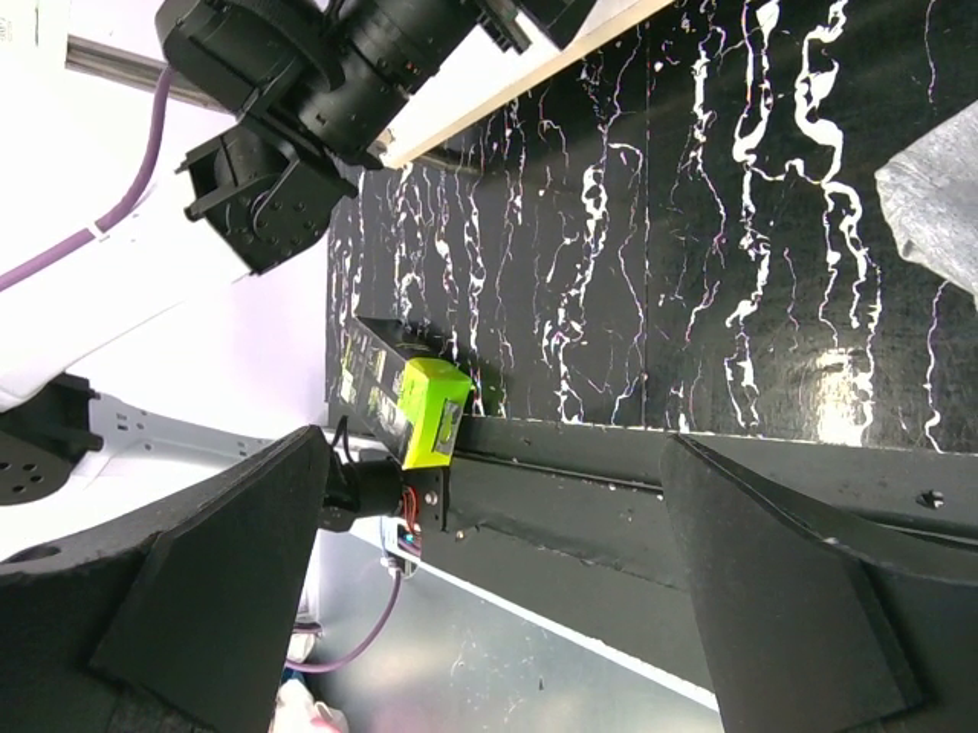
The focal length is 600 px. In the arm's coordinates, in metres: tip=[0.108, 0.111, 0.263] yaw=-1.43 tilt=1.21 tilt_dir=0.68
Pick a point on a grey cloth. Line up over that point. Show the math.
Grey cloth: at (928, 182)
Where the gripper would land: (899, 428)
Error right in the image ≈ 0.024 m
Error up in the image ≈ 0.114 m
Image right, in the arm's axes = (cos(yaw), sin(yaw)) = (cos(-1.43), sin(-1.43)) = (0.140, -0.990)
Image up, in the arm's axes = (-sin(yaw), cos(yaw)) = (0.990, 0.140)
Move = error right · image right + error up · image up = 0.024 · (0.140, -0.990) + 0.114 · (0.990, 0.140) = (0.116, -0.008) m
Goal = tip + move = (0.108, 0.111) + (0.116, -0.008) = (0.224, 0.103) m
Distance to move = √(0.116² + (-0.008)²) = 0.116 m
Lined up already (within 0.02 m)? 0.116 ≥ 0.02, so no
